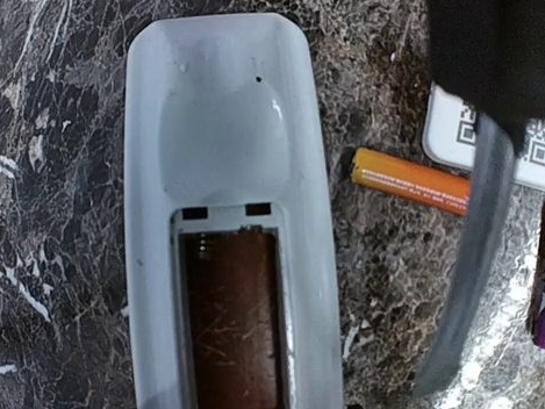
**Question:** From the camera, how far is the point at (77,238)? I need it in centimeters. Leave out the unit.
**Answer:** 15.2

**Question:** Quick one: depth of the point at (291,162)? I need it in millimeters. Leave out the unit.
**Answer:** 87

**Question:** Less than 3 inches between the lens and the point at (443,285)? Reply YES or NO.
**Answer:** NO

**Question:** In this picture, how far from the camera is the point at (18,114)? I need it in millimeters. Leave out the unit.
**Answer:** 158

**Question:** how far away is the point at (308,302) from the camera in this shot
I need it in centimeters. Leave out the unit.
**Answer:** 8.4

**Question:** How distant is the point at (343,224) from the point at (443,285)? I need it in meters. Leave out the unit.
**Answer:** 0.036

